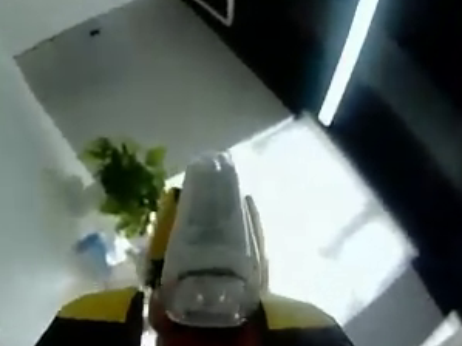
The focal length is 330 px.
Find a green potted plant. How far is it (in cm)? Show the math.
Location: (129, 170)
Opposite edges: (113, 215), (129, 141)
Size in the image = √((129 - 113)² + (215 - 141)²) = 76 px
True size ≈ 27.9 cm
Distance from the camera = focal length · true size / size in the image = 330 · 27.9 / 76 = 121.1 cm
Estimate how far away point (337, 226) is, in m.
2.462
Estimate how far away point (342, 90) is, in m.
2.184
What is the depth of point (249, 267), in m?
0.103
